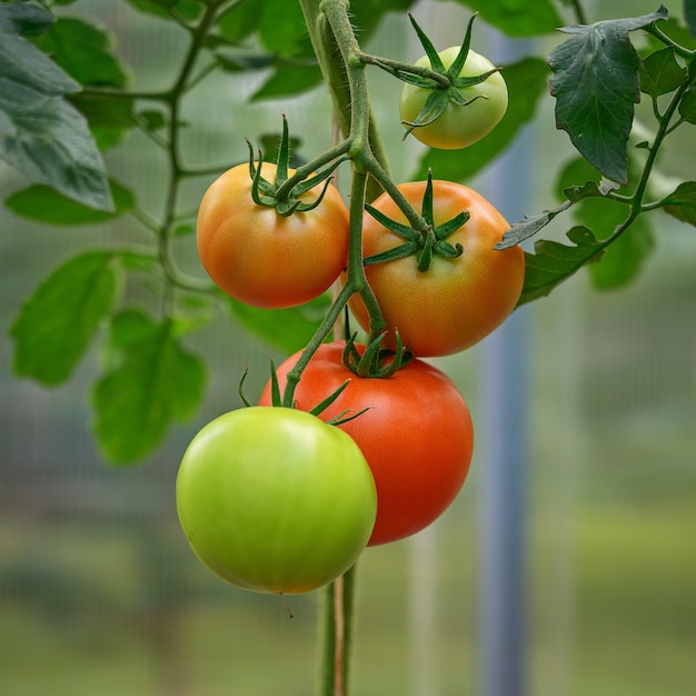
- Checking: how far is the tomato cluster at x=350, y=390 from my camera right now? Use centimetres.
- 51.3 cm
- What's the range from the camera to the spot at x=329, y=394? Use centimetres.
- 51.6 cm
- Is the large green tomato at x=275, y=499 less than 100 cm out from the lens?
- Yes
